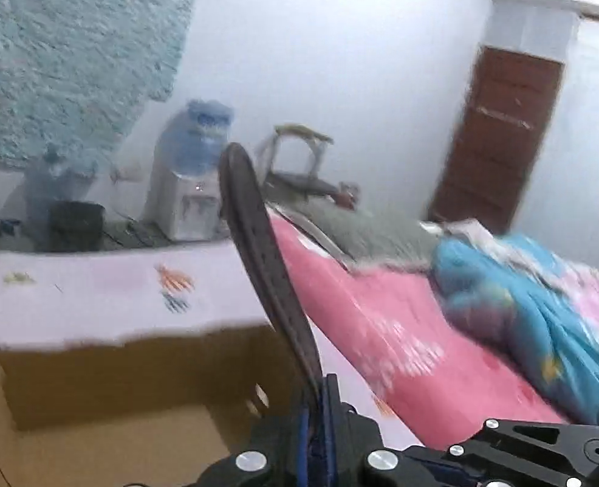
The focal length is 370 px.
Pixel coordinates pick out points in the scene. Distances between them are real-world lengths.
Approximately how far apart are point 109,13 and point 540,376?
6.885ft

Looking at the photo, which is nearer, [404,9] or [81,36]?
[81,36]

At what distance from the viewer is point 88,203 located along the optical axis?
1596mm

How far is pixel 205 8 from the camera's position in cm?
162.0

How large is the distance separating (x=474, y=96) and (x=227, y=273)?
2821 millimetres

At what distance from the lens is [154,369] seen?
344mm

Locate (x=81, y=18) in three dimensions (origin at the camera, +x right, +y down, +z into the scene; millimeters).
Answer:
(-1026, -1120, 1326)

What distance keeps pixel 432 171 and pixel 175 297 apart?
2.768 metres

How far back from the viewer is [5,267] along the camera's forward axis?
19.71 inches

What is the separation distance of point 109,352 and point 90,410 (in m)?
0.079

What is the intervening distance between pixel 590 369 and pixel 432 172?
8.710 feet

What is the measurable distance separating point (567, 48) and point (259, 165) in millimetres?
2403

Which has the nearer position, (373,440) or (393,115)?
(373,440)

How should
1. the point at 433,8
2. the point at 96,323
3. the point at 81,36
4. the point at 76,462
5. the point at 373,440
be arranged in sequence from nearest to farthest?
the point at 373,440 < the point at 76,462 < the point at 96,323 < the point at 81,36 < the point at 433,8

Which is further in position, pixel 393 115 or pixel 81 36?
pixel 393 115

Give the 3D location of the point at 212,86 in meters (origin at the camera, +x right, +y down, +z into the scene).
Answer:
(-0.458, -0.849, 1.844)

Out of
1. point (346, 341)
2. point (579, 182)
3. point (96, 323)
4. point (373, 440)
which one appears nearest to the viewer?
point (373, 440)

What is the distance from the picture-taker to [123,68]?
156.1 cm

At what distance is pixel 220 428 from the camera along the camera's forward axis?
359 mm

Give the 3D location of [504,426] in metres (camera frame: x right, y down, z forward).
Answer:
(0.110, 0.094, 0.160)

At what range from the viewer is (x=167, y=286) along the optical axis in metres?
0.599

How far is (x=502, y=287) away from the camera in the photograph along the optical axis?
647 mm

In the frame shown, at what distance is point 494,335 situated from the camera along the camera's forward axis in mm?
643
